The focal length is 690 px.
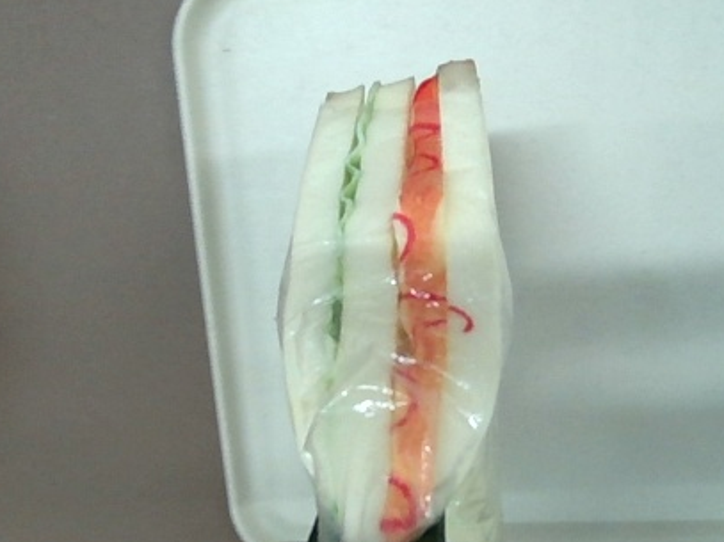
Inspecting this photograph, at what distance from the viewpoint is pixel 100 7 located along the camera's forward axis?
0.31 m

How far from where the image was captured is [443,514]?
5.36 inches

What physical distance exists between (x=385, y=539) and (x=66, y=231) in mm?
248

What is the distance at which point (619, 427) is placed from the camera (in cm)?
28.9

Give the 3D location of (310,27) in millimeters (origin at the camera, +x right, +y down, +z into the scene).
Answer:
(-20, -99, 288)

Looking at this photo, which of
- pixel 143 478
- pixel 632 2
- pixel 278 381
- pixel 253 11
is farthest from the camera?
pixel 143 478

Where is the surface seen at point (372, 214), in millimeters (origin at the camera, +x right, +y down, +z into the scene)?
(3, -14, 172)

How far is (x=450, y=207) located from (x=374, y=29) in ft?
0.46

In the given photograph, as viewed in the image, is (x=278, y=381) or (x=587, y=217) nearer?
(x=587, y=217)

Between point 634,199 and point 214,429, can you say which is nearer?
point 634,199

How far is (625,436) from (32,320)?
0.28 meters

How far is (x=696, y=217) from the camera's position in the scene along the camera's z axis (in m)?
0.27

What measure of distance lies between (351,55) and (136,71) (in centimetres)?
9.3

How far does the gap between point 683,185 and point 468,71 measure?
0.12 meters

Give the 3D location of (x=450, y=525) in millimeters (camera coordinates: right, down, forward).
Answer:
(19, 55, 145)

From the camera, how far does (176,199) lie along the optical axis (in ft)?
1.03

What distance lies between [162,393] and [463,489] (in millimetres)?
211

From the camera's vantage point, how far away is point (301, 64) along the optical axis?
291 mm

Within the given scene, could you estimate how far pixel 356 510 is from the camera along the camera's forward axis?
0.436ft

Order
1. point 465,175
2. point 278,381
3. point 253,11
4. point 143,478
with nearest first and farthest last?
point 465,175, point 253,11, point 278,381, point 143,478

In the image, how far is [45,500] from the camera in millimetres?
352

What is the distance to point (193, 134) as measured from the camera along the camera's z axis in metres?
0.30
